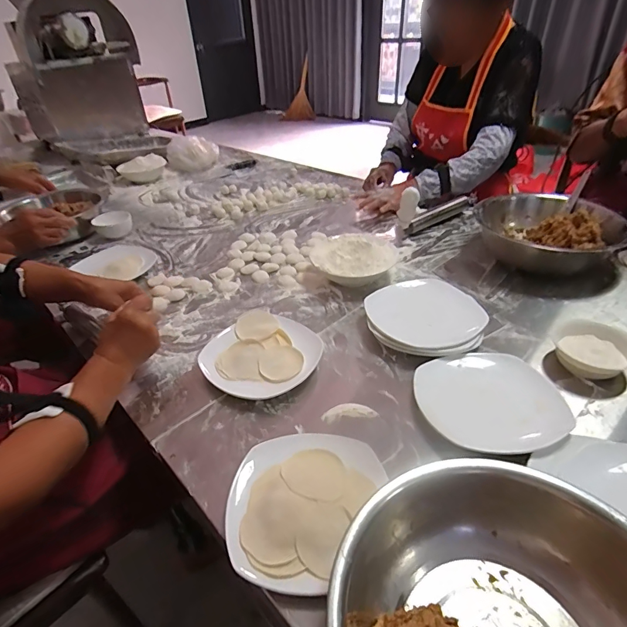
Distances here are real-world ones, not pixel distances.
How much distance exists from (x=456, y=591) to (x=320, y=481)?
16.6 centimetres

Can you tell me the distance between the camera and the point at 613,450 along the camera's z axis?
459 millimetres

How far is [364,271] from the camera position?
0.76 m

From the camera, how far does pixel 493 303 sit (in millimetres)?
743

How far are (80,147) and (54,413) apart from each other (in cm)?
149.0

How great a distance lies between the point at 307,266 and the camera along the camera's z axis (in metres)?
0.87

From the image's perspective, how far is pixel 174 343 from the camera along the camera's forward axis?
0.69 metres

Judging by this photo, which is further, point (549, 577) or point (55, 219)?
point (55, 219)

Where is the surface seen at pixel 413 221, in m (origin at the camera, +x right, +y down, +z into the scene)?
(0.234, -0.215, 0.976)

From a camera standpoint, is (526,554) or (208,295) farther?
(208,295)

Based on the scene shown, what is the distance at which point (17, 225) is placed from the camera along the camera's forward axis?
2.484 feet

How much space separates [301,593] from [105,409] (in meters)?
0.35

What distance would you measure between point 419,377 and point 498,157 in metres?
0.71

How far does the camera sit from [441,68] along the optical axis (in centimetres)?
113.7

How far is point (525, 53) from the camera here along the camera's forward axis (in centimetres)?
96.7

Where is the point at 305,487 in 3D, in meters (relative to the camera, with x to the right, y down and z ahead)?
(-0.009, 0.197, 0.444)

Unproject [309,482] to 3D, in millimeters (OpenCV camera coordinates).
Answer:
(-6, 193, 449)

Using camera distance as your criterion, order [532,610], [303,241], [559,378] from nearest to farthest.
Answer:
1. [532,610]
2. [559,378]
3. [303,241]

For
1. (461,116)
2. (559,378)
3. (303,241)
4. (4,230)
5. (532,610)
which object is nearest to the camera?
(532,610)

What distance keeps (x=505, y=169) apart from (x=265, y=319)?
2.814ft

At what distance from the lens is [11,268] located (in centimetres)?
65.9

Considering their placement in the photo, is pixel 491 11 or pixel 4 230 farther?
pixel 491 11

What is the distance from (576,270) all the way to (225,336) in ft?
2.16
